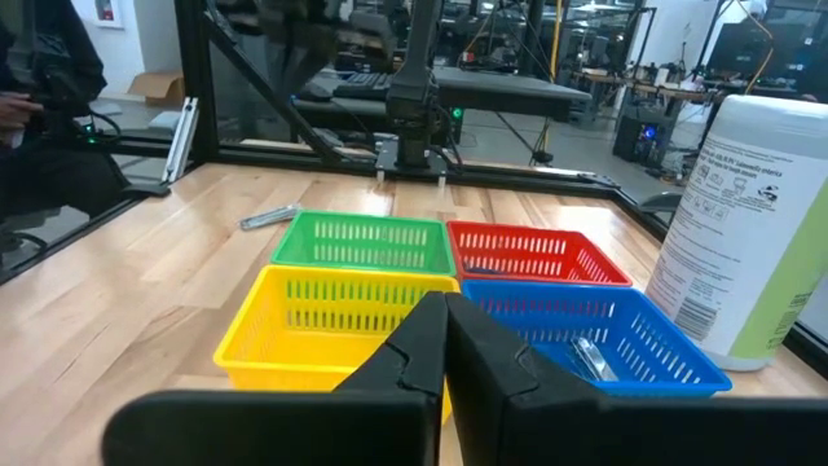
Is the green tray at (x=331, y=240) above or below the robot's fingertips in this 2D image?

above

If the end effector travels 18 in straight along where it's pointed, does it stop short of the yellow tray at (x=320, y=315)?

no

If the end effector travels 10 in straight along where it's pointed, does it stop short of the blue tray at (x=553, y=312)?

no

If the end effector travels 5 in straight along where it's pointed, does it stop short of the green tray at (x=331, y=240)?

yes

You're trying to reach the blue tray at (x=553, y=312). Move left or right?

right

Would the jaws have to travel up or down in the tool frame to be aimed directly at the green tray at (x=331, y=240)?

down

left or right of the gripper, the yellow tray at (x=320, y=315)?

left

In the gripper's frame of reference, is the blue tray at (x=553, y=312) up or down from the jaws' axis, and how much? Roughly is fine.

down by 0.13 m

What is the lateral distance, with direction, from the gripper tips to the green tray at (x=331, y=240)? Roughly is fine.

left by 0.09 m

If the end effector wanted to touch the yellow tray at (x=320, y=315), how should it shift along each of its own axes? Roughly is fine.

left by 0.08 m / down by 0.12 m / forward by 0.20 m

